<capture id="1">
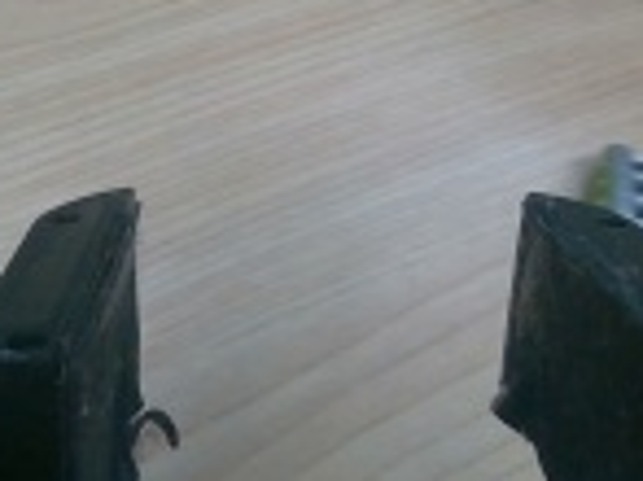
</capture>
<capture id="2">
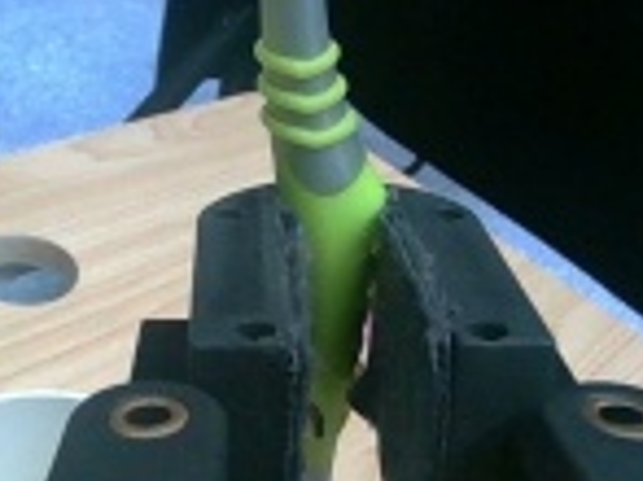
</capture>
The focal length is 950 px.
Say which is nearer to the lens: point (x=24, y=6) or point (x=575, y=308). Point (x=575, y=308).
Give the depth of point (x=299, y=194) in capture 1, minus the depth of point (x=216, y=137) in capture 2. -36.6 cm.
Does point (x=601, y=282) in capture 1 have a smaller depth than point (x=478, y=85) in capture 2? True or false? True.
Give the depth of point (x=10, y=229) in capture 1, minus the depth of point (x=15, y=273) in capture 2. -25.1 cm.
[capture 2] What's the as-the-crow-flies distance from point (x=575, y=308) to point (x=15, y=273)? ~28.7 cm.
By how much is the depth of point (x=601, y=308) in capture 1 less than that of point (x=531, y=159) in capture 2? 126.9 cm.
